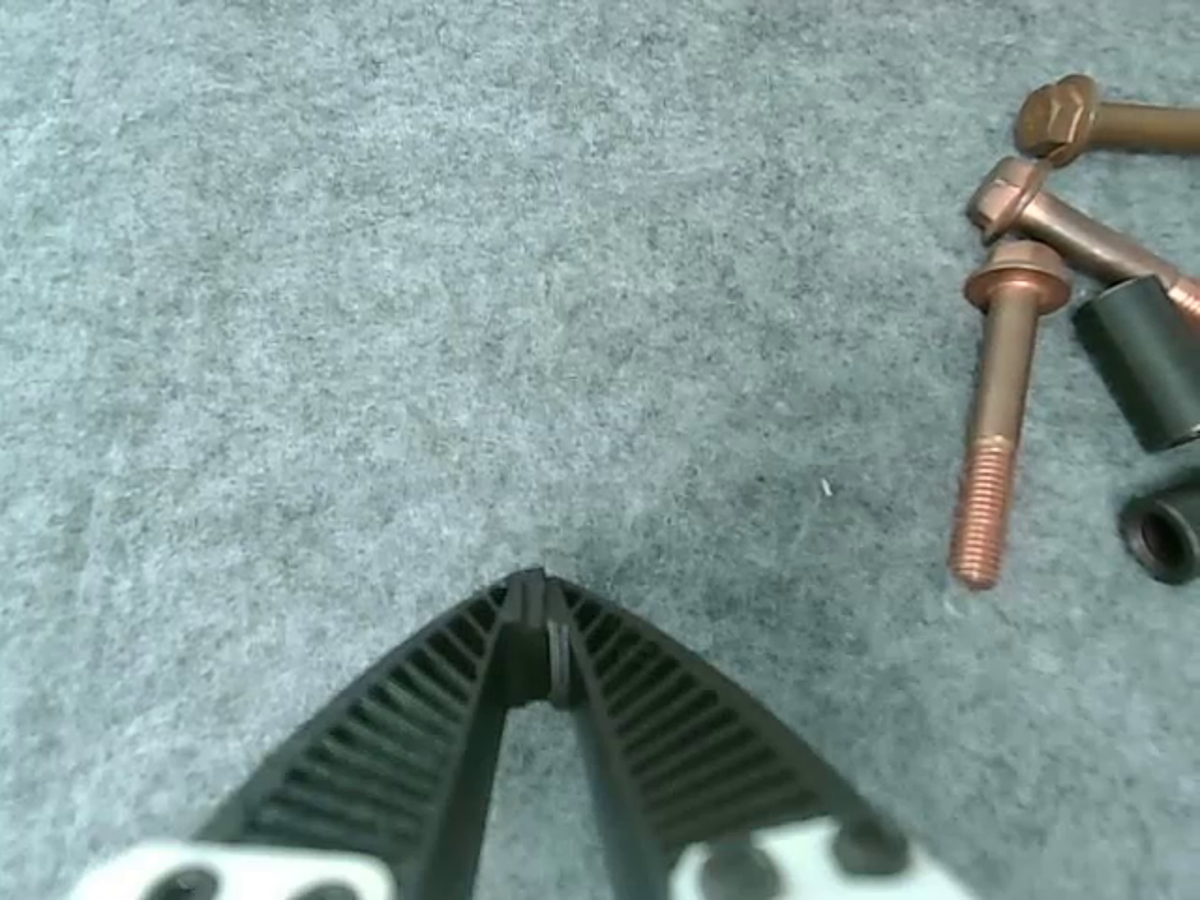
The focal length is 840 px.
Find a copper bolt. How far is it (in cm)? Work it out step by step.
Pixel: (1022, 282)
Opposite edges: (951, 553), (1029, 242)
Apparent span = √((1029 - 951)² + (553 - 242)²) = 321 px
Real span ≈ 6.9 cm
Distance from the camera = focal length × real span / apparent span = 840 × 6.9 / 321 = 18.1 cm
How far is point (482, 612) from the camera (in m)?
0.124
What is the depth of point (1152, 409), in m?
0.175
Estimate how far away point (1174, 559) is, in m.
0.167
